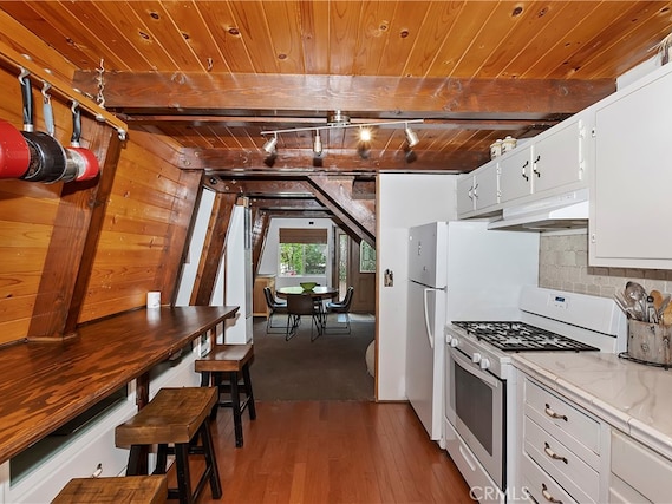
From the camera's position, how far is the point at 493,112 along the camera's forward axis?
71.7 inches

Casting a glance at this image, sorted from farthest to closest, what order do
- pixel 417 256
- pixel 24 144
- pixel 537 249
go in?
pixel 417 256
pixel 537 249
pixel 24 144

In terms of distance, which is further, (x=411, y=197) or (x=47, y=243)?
(x=411, y=197)

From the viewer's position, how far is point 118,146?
1.79m

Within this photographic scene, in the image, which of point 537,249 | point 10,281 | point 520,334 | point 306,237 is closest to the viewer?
point 10,281

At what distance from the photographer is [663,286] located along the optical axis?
1.66m

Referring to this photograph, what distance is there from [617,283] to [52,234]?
2.89 m

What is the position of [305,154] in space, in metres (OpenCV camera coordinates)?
(-0.27, -0.85, 3.07)

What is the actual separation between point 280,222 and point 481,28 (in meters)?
7.45

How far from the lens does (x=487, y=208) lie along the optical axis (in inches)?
106

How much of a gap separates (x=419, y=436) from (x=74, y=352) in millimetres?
2460

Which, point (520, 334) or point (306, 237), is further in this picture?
point (306, 237)

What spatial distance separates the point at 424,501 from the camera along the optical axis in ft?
6.97

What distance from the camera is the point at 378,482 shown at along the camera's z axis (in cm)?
229

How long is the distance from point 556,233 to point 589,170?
0.90 metres

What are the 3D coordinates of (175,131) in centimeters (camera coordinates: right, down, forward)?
(-114, -86, 253)

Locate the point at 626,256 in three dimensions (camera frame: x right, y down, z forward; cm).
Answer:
(120, 2, 145)

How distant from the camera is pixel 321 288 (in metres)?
7.11

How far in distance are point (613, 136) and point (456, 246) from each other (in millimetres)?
1201

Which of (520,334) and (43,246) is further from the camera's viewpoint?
(520,334)

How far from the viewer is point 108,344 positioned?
183cm

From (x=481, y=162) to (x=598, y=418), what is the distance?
239cm

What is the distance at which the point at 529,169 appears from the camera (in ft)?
6.92
